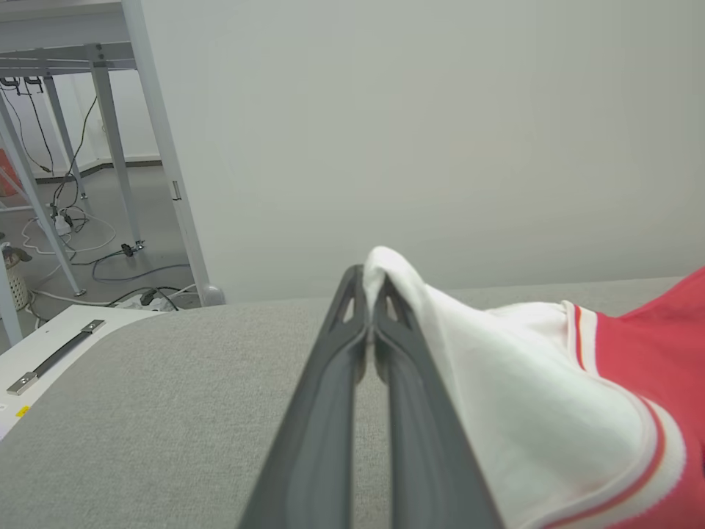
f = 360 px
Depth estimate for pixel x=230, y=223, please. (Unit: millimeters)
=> roughly 649 millimeters
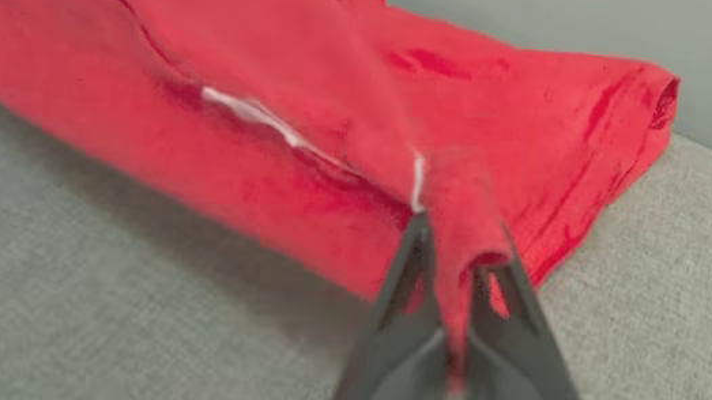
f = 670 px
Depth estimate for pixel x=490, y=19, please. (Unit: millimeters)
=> roughly 517 millimeters
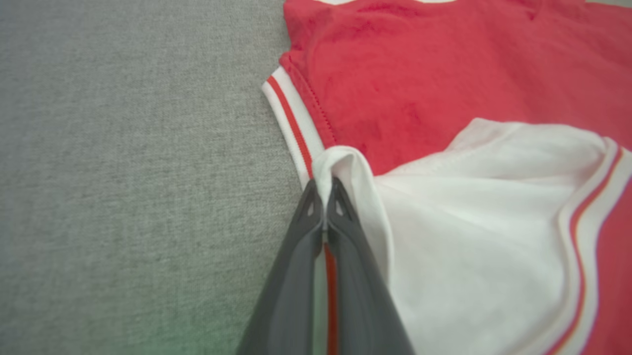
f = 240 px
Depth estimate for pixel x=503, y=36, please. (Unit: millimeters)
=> roughly 140 millimeters
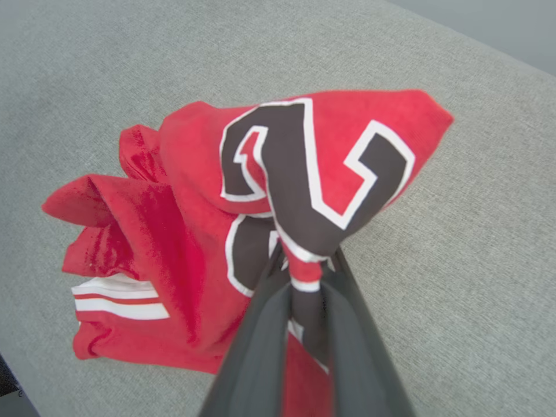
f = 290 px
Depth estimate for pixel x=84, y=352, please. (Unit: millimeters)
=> roughly 194 millimeters
